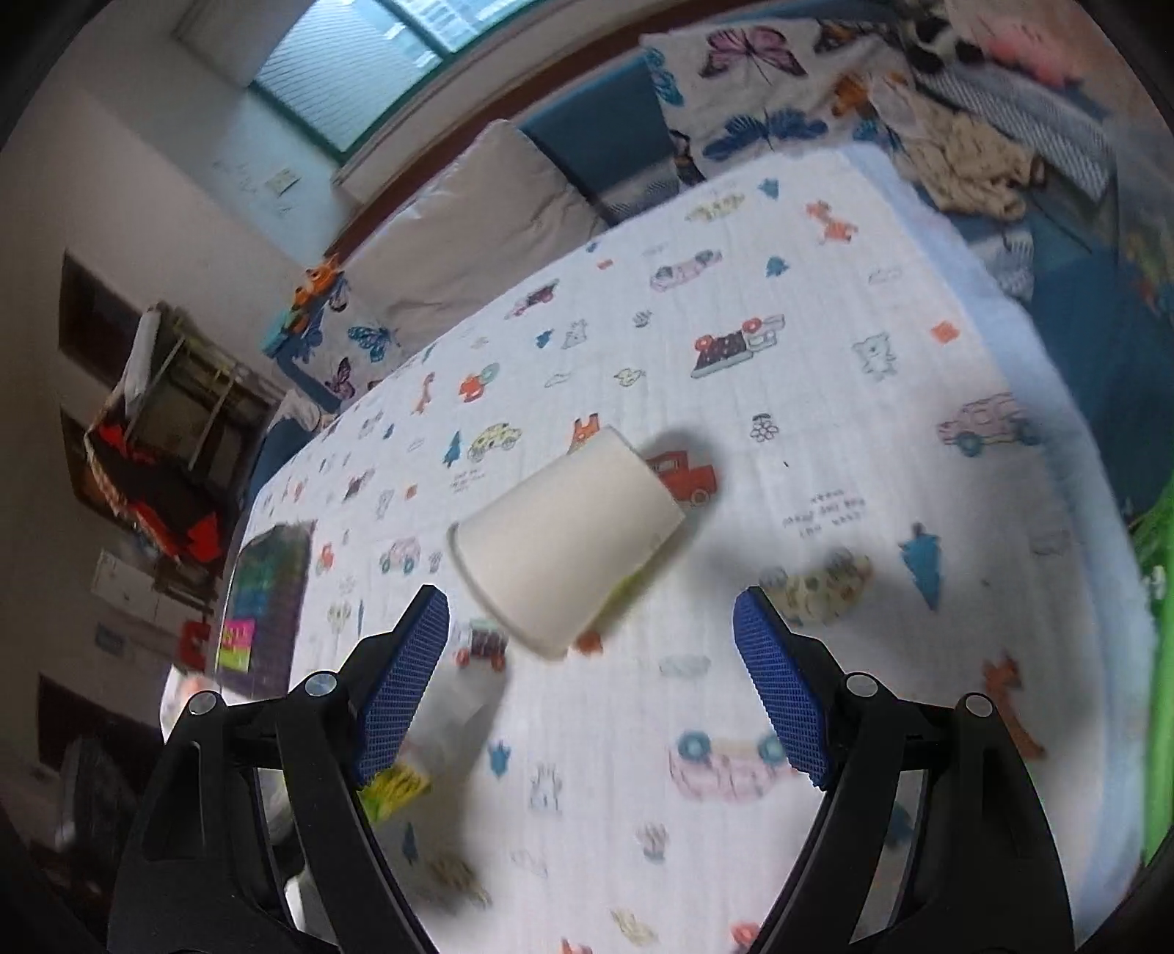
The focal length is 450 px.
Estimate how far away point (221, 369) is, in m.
1.466
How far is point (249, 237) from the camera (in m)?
1.047
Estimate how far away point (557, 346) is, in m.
0.321
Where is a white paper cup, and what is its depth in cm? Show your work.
Position in the image: (544, 558)
Edge pixels: (487, 611), (644, 462)
Apparent size = sqrt((644 - 487)**2 + (611 - 462)**2) = 216 px
True size ~ 8.0 cm
Distance = focal length * true size / apparent size = 450 * 8.0 / 216 = 16.7 cm
